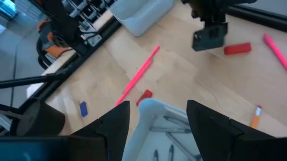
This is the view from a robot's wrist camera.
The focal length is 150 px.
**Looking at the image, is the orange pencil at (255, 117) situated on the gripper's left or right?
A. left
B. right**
B

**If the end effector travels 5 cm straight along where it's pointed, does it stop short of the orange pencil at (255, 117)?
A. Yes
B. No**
A

